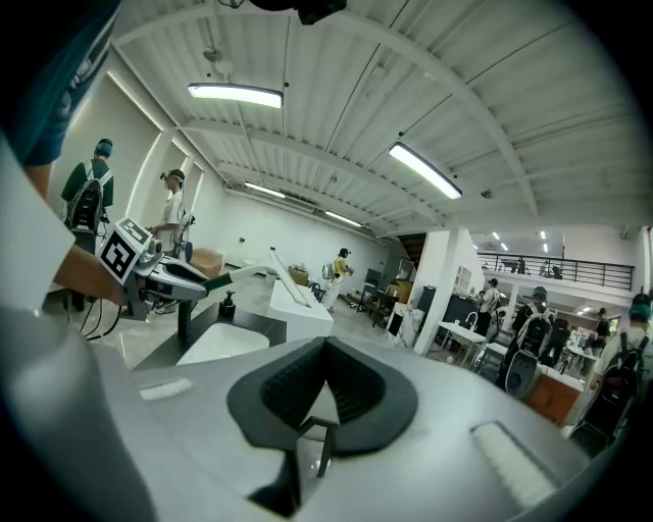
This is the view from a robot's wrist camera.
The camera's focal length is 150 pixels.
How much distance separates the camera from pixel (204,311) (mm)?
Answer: The distance from the camera to pixel (204,311) is 717 mm.
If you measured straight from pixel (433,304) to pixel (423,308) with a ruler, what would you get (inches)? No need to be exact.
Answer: The distance from pixel (433,304) to pixel (423,308) is 19 in.
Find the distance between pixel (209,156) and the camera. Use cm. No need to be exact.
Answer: Measured from the camera, pixel (209,156) is 281 cm away.
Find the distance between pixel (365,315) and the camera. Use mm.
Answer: Seen from the camera, pixel (365,315) lies at a depth of 4383 mm.
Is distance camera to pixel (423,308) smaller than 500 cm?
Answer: Yes.
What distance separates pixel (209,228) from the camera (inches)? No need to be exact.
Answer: From where the picture was taken, pixel (209,228) is about 172 in away.
